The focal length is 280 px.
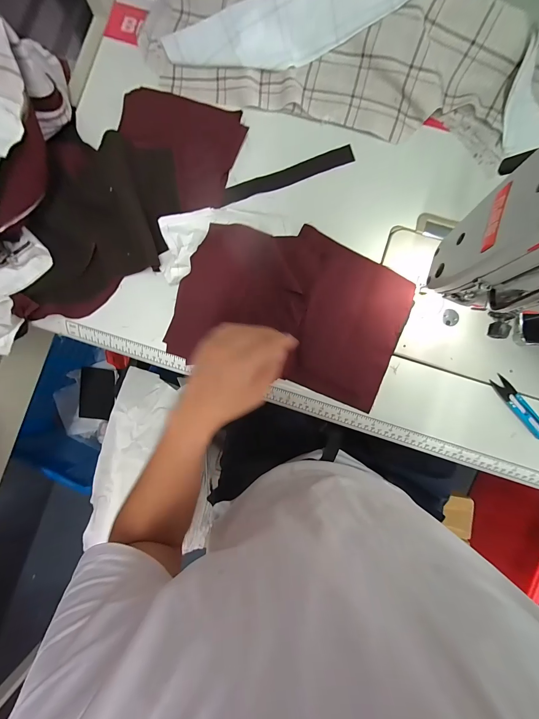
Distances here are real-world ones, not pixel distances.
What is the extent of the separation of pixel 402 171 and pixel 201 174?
0.294 meters

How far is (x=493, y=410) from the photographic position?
1.317ft

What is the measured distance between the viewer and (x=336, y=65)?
0.421 metres

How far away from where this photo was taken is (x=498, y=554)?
0.823 meters

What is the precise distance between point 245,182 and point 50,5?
1276mm

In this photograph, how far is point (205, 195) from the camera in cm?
41.9

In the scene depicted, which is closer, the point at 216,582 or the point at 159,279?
the point at 216,582

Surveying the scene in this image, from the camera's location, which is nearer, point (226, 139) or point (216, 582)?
point (216, 582)

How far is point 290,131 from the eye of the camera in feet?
1.393

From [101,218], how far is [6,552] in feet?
3.713

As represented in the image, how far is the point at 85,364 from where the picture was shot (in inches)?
42.12

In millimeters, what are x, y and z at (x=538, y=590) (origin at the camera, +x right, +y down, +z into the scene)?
(657, 566, 692)

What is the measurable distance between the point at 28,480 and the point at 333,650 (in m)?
1.203

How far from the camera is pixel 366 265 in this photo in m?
0.420

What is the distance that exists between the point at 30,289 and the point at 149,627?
1.376 ft

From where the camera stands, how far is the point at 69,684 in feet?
0.489

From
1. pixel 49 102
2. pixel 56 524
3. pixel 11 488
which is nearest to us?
pixel 49 102

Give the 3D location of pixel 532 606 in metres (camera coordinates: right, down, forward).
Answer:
(0.215, 0.203, 0.231)

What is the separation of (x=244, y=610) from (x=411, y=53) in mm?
641

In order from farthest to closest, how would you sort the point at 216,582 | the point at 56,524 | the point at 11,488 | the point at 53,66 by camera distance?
1. the point at 56,524
2. the point at 11,488
3. the point at 53,66
4. the point at 216,582

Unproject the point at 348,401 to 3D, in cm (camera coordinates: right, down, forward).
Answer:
(11.0, 6.0, 39.9)

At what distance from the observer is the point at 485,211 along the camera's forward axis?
269 mm
